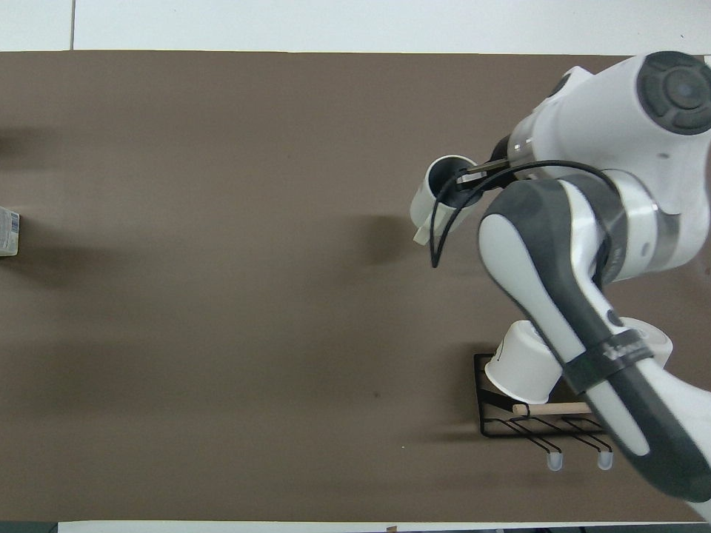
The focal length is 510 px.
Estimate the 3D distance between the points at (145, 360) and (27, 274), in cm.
24.6
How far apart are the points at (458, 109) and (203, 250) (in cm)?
50.7
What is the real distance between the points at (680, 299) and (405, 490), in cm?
55.9
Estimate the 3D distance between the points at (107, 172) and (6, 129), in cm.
19.3
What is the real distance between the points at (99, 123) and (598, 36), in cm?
90.2
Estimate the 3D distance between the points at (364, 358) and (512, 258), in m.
0.471
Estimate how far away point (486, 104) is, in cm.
88.6
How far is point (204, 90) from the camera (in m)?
0.888
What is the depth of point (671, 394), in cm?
32.8
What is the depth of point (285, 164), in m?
0.877
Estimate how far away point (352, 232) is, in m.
0.861
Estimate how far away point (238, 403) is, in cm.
83.9
